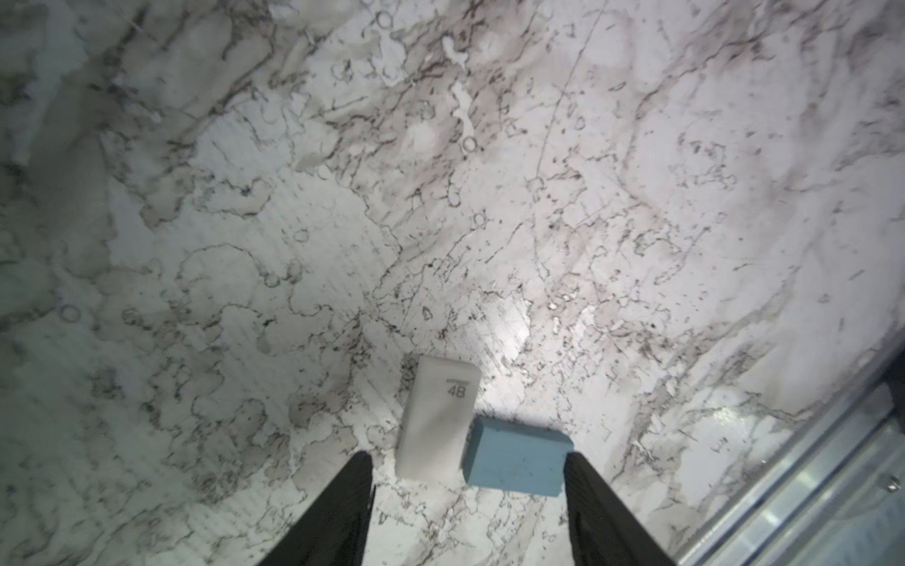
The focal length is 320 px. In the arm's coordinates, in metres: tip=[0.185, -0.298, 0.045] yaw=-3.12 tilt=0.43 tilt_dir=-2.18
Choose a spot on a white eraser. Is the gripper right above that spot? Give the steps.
White eraser: pixel (437, 415)
Going straight down, the gripper lands at: (445, 423)
Gap right in the image ≈ -0.003 m
Gap up in the image ≈ 0.003 m
Image right, in the arm's axes = (cos(yaw), sin(yaw)) = (cos(-3.12), sin(-3.12)) = (-1.000, -0.022)
Image up, in the arm's axes = (-sin(yaw), cos(yaw)) = (0.022, -1.000)
Move = gap right * image right + gap up * image up = -0.003 * (-1.000, -0.022) + 0.003 * (0.022, -1.000) = (0.003, -0.003) m
Goal = tip + move = (0.185, -0.298) + (0.003, -0.003) = (0.188, -0.301) m
Distance to move = sqrt(0.003^2 + (-0.003)^2) = 0.004 m
Lined up (within 0.02 m)? 0.004 < 0.02, so yes
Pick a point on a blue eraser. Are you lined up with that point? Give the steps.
Blue eraser: pixel (515, 457)
Going straight down, the gripper lands at: (445, 423)
Gap right in the image ≈ 0.029 m
Gap up in the image ≈ -0.019 m
Image right, in the arm's axes = (cos(yaw), sin(yaw)) = (cos(-3.12), sin(-3.12)) = (-1.000, -0.022)
Image up, in the arm's axes = (-sin(yaw), cos(yaw)) = (0.022, -1.000)
Move = gap right * image right + gap up * image up = 0.029 * (-1.000, -0.022) + (-0.019) * (0.022, -1.000) = (-0.029, 0.018) m
Goal = tip + move = (0.185, -0.298) + (-0.029, 0.018) = (0.156, -0.280) m
Distance to move = sqrt((-0.029)^2 + 0.018^2) = 0.034 m
Lined up (within 0.02 m)? 0.034 >= 0.02, so no
